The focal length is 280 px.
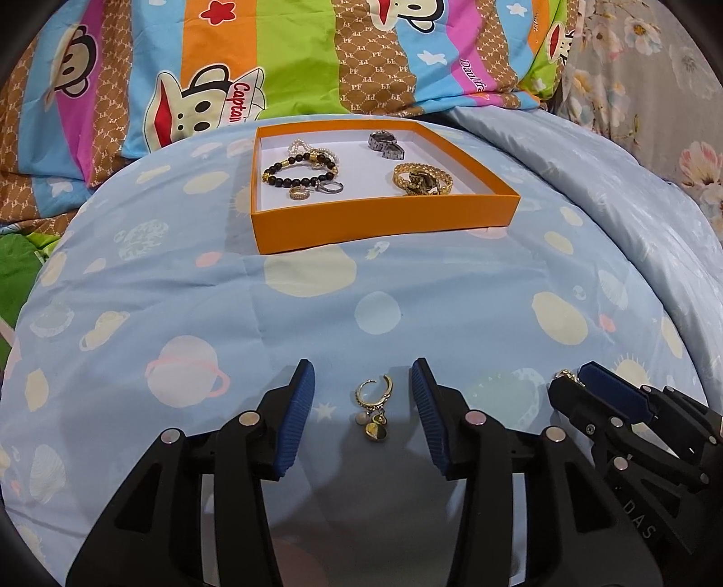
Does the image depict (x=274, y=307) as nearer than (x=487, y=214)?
Yes

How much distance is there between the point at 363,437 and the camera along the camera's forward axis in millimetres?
106

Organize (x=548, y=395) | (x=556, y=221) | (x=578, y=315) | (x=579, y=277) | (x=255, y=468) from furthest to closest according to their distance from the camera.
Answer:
(x=556, y=221), (x=579, y=277), (x=578, y=315), (x=548, y=395), (x=255, y=468)

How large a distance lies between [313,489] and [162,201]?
0.273m

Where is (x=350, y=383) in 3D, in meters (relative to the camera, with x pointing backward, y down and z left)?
(-0.122, 0.041, 0.005)

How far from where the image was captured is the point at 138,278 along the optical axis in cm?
15.0

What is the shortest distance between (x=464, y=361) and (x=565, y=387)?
2.30 inches

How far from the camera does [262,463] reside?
6.1cm

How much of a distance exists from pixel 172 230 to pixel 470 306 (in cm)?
22.6

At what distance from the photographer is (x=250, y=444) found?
67 mm

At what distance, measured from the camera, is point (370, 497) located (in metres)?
0.089

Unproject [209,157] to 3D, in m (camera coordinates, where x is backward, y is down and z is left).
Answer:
(-0.273, -0.165, 0.184)

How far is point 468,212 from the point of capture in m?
0.191

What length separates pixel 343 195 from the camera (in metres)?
0.224

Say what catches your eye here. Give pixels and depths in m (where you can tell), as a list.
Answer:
- orange tray (384, 226): 0.180 m
- black bead bracelet (298, 174)
- striped cartoon quilt (294, 68): 0.347 m
- silver watch (384, 140): 0.294 m
- gold bracelet (423, 179)

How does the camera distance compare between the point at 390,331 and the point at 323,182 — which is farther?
the point at 323,182

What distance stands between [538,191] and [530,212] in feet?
0.259

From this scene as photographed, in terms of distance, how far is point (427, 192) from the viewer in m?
0.219
